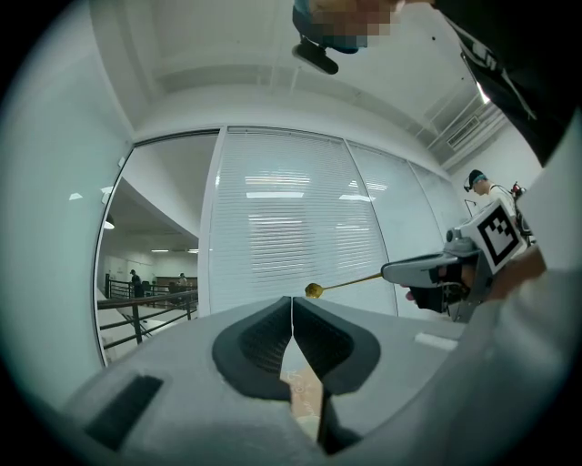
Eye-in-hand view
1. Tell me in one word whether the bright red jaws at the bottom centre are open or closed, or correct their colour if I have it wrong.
Black
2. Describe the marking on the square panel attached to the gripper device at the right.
It has a blocky black-and-white pattern, like a printed tracking marker.
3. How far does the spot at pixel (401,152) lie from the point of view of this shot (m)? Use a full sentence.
The camera sees the spot at pixel (401,152) at a depth of 1.455 m.
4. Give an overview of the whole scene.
A wide fisheye view shows a bright indoor space with white walls, glass panels and blinds. A gripper's jaws are in the foreground, and another gripper device at the right holds a thin gold-coloured utensil. A person leans in at the top, and other people are visible in the background, with railings on the left.
